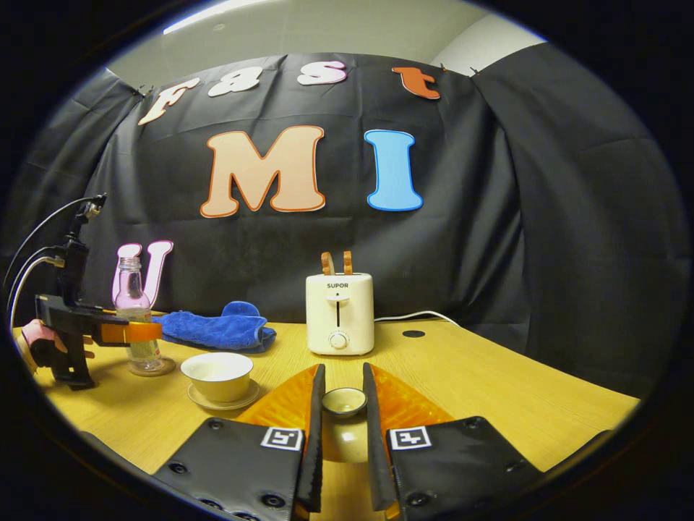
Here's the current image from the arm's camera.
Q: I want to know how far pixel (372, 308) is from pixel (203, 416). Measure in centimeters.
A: 34.2 centimeters
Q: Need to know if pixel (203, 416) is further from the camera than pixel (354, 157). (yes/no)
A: No
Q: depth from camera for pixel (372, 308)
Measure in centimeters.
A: 41.9 centimeters
